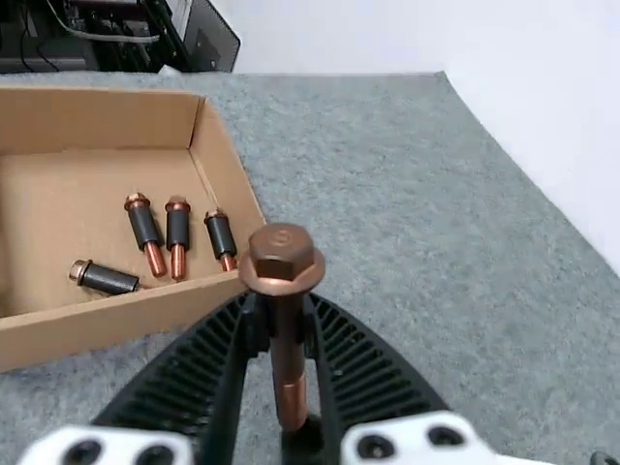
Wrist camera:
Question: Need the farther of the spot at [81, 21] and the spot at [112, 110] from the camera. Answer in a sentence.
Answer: Between the spot at [81, 21] and the spot at [112, 110], the greater distance from the camera belongs to the spot at [81, 21].

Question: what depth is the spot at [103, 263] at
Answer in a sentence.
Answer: By my estimate, the spot at [103, 263] is 36.1 cm from the camera.

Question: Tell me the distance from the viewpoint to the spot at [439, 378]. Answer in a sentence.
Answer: Seen from the camera, the spot at [439, 378] lies at a depth of 37.8 cm.

